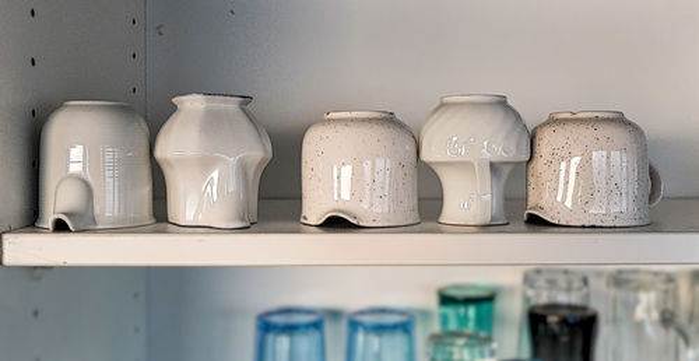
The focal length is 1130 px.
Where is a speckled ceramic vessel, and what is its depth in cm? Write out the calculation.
Pixel: (590, 171)
Edges: (531, 158), (661, 188)
Size in pixels = √((661 − 531)² + (188 − 158)²) = 133 px
Actual size ≈ 11.0 cm
Depth = focal length × actual size / size in pixels = 1130 × 11.0 / 133 = 93.5 cm
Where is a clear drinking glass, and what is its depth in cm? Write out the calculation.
Pixel: (467, 307)
Edges: (439, 307), (494, 308)
Size in pixels = √((494 − 439)² + (308 − 307)²) = 55 px
Actual size ≈ 5.6 cm
Depth = focal length × actual size / size in pixels = 1130 × 5.6 / 55 = 115.1 cm
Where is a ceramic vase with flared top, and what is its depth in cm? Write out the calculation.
Pixel: (213, 161)
Edges: (211, 94), (214, 227)
Size in pixels = √((214 − 211)² + (227 − 94)²) = 133 px
Actual size ≈ 10.9 cm
Depth = focal length × actual size / size in pixels = 1130 × 10.9 / 133 = 92.6 cm
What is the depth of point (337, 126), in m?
0.935
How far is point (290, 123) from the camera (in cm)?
114.8
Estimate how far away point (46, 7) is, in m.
0.938
